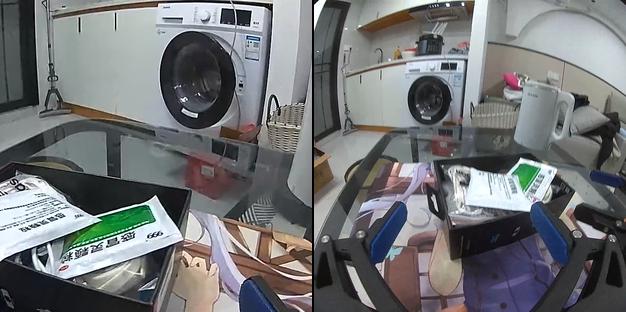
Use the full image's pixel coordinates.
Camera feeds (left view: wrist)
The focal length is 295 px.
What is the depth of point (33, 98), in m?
2.346
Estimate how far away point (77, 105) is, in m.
2.284
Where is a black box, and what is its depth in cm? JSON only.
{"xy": [85, 310], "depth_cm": 14.7}
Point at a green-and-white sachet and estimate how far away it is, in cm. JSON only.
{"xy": [124, 236], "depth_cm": 18.2}
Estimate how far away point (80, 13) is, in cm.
185.8
